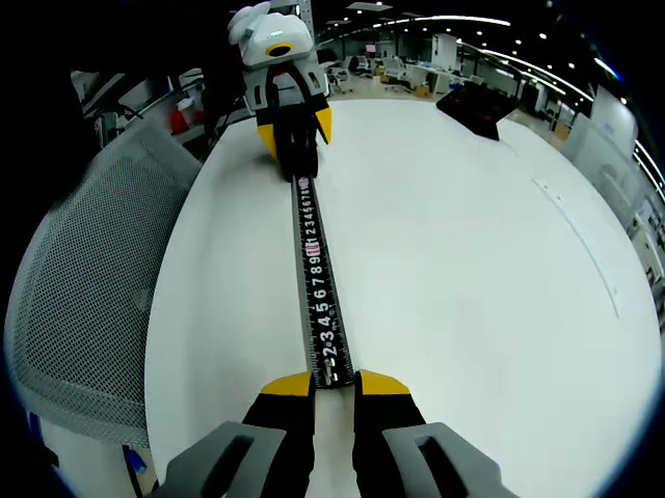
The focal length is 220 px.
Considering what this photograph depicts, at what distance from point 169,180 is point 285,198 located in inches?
9.33

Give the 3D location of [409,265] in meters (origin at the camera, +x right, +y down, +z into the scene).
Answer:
(0.059, 0.002, 0.167)

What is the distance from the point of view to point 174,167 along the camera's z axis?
0.281 meters

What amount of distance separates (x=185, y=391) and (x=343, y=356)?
12.4 cm

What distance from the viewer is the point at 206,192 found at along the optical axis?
0.265m

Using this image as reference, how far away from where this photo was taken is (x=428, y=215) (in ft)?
0.647

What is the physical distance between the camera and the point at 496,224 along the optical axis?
185 millimetres

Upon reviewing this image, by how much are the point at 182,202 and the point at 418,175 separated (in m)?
0.359

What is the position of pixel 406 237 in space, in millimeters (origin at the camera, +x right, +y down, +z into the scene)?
(62, -22, 183)

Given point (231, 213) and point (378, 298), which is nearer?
point (378, 298)

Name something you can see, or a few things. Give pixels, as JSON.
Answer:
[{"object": "grey mesh chair", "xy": [83, 289]}]

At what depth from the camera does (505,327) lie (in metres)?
0.129

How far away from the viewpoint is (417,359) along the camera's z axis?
127 mm

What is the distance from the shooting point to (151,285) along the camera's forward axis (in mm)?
200

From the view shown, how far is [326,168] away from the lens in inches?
10.41

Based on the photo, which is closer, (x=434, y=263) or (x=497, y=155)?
(x=434, y=263)

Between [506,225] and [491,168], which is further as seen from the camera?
[491,168]

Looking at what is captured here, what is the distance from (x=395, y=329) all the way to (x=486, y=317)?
0.075 metres
